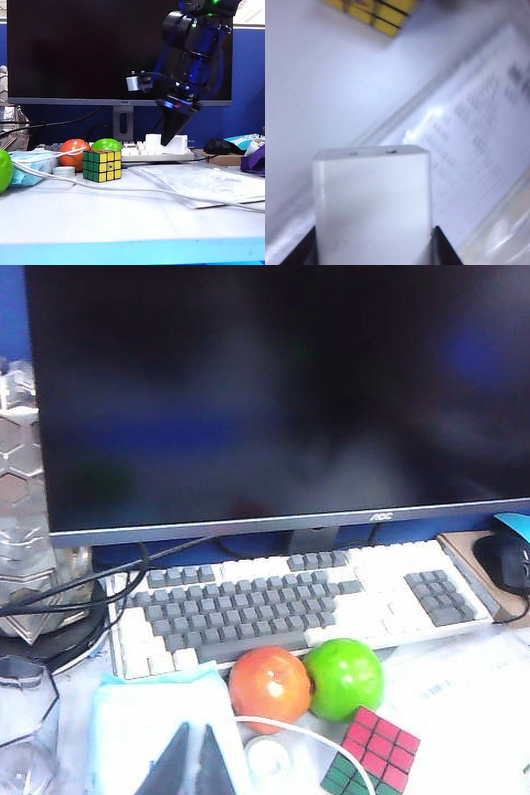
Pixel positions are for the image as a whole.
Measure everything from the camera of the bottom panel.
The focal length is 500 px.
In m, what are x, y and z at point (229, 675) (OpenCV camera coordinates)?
(-0.032, 0.133, 0.459)

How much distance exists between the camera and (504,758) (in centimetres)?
48.8

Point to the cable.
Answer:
[324, 739]

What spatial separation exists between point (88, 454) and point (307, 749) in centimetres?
32.6

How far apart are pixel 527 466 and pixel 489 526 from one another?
10.77 inches

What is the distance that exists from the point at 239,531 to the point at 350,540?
25.8 centimetres

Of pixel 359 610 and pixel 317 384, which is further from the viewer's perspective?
pixel 359 610

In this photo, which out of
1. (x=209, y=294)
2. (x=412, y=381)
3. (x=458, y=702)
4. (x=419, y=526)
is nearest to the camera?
(x=209, y=294)

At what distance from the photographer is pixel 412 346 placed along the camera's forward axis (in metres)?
0.381

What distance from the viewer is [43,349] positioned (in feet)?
0.971

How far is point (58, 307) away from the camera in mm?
284

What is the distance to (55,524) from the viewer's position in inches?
14.72

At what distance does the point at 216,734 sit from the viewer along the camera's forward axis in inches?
16.34

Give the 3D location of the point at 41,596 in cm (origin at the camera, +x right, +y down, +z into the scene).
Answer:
(-19.9, 6.0, 44.1)

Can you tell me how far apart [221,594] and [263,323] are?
30.1 centimetres

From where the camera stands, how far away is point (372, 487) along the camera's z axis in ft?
1.520

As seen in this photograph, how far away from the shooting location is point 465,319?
0.381 metres

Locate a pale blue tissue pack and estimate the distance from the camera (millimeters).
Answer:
(142, 723), 412 millimeters
